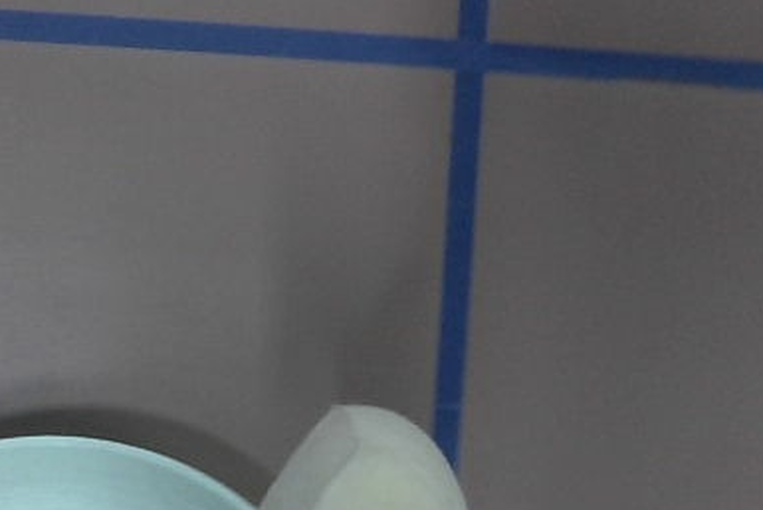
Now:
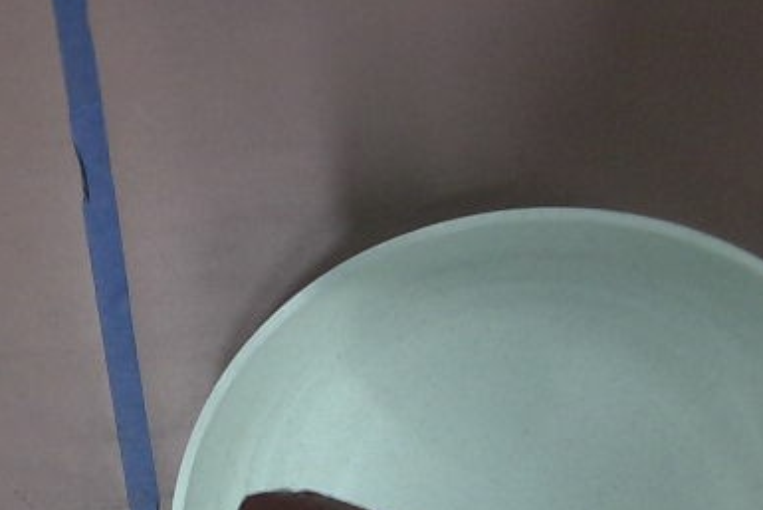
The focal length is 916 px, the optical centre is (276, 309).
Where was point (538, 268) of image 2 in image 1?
[76, 483]
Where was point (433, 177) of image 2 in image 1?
[8, 398]
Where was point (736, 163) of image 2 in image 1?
[237, 420]
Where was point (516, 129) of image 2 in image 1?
[78, 370]
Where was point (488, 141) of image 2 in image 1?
[55, 376]
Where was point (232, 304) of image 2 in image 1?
out of view
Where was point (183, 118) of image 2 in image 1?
out of view
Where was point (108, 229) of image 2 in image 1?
out of view
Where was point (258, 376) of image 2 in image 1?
out of view
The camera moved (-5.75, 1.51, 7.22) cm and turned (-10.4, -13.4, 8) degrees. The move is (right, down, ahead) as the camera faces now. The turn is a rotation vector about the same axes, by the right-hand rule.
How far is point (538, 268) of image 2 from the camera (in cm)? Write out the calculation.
In image 1: (76, 483)
Lens distortion: small
Corrected for the turn = (76, 483) rotated by (10.4, 13.4, -8) degrees = (308, 323)
Disparity in x = 308 - 538 = -230 px
Pixels from centre = 308 - 276 = 32 px
Depth = (focal length * move right - pixels from centre * move ahead) / disparity = (916 * (-5.75) - 32 * 7.22) / (-230) = (-5267 - 231.04) / (-230) = -5498.04 / (-230) = 23.9 cm
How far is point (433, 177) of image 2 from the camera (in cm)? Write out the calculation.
In image 1: (8, 398)
Lens distortion: small
Corrected for the turn = (8, 398) rotated by (10.4, 13.4, -8) degrees = (233, 251)
Disparity in x = 233 - 433 = -200 px
Pixels from centre = 233 - 276 = -43 px
Depth = (focal length * move right - pixels from centre * move ahead) / disparity = (916 * (-5.75) - (-43) * 7.22) / (-200) = (-5267 - (-310.46)) / (-200) = -4956.54 / (-200) = 24.8 cm
